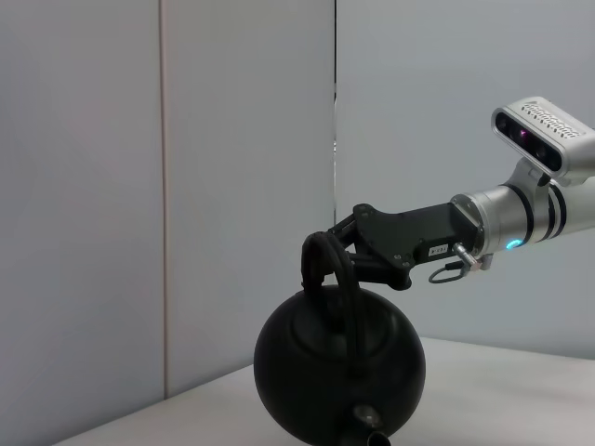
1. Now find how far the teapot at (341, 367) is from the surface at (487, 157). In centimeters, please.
It comes to 57.8 cm.
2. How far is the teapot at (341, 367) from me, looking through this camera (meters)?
Maybe 0.359 m.
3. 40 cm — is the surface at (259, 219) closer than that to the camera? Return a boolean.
False
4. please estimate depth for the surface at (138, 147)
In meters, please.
Maybe 0.587 m.
